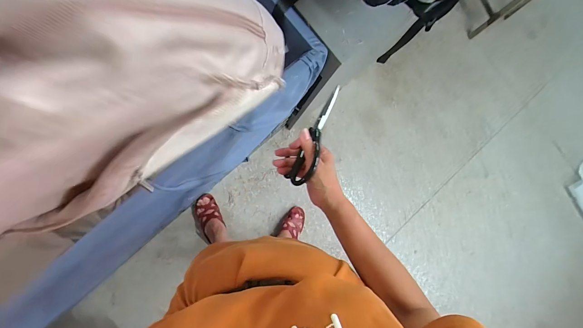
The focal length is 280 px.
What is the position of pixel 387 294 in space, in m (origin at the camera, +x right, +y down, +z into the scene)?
(0.137, 0.186, 0.392)

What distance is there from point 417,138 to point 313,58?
1.006 metres

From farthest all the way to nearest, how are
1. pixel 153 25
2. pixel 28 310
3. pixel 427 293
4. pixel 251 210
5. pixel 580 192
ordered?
pixel 580 192, pixel 427 293, pixel 251 210, pixel 28 310, pixel 153 25

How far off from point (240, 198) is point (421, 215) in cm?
90.4

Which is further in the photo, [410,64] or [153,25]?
[410,64]

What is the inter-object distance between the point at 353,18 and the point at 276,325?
0.624 meters

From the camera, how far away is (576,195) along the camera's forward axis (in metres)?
1.597

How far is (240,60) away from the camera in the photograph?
217mm

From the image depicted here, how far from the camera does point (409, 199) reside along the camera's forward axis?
54.17 inches

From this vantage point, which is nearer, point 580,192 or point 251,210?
point 251,210

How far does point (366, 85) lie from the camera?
134.7 centimetres

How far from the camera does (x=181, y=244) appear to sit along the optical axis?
3.908ft

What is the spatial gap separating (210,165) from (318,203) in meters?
0.287

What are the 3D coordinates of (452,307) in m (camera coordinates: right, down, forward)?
(0.784, 0.701, 1.340)

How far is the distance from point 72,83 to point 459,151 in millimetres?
1620

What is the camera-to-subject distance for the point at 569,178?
1517 mm

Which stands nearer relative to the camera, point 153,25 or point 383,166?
point 153,25

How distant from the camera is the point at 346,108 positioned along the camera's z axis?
1.345 metres

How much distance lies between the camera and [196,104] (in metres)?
0.179

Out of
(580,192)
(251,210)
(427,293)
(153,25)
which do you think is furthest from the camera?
(580,192)

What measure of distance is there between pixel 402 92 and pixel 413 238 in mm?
735

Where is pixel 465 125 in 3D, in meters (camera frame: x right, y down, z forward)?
(0.889, -0.195, 1.404)

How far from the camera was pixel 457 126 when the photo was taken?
4.625 feet
